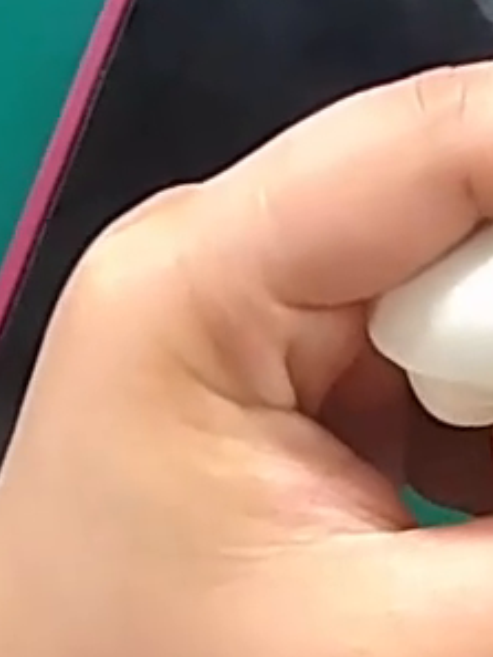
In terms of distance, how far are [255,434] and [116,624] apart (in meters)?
0.027

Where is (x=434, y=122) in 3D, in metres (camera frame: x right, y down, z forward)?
(0.020, -0.022, 0.133)

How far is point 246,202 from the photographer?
0.140 metres

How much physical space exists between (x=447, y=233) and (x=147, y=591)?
0.053 meters

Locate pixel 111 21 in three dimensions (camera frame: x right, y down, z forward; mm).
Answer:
(-26, -60, 243)

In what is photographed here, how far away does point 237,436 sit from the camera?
0.480 ft

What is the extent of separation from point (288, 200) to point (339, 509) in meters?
0.038

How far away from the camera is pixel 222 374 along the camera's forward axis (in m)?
0.144

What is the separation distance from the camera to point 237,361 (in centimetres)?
14.3

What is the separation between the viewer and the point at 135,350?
0.144 m

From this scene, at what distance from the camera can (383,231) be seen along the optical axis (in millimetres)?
135

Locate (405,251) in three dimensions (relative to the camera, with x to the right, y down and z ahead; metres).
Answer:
(0.017, -0.008, 0.136)

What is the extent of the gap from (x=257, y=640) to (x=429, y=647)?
0.019 metres

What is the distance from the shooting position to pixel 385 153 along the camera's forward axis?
5.26 inches

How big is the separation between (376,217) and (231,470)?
3.4 centimetres

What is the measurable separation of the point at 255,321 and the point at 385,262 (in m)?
0.016

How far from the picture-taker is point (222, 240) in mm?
140

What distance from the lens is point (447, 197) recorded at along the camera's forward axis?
0.438 ft
